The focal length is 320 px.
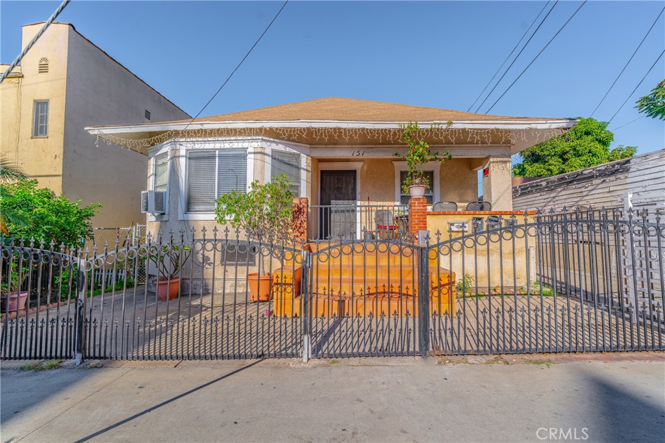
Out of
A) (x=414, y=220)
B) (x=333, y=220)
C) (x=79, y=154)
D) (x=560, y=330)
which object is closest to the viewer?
(x=560, y=330)

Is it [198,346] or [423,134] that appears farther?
[423,134]

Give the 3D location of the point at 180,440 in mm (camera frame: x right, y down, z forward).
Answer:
(-1235, 1773, 2570)

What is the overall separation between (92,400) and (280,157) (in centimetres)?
635

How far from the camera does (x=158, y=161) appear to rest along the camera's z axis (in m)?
9.05

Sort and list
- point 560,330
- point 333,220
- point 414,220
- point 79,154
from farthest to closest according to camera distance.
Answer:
point 79,154 > point 333,220 > point 414,220 > point 560,330

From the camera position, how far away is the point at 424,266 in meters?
4.11

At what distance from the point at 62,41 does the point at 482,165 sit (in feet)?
47.1

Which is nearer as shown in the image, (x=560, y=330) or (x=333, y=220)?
(x=560, y=330)

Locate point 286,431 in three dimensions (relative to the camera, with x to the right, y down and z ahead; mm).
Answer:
(-385, 1769, 2668)

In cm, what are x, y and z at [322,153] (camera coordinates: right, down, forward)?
(-28, -191, 893)

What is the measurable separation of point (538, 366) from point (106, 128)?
10.2m

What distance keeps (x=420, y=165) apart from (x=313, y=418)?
811 centimetres

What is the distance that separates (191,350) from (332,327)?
211 cm

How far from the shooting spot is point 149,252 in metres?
4.31

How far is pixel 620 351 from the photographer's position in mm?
4195

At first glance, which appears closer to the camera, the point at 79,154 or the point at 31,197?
the point at 31,197

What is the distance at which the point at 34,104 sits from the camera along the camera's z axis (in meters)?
10.8

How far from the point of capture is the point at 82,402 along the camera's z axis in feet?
10.4

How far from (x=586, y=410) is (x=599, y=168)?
26.2 feet

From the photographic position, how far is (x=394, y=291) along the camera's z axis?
18.9ft

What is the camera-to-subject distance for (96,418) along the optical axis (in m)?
2.89

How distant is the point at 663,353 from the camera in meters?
4.14
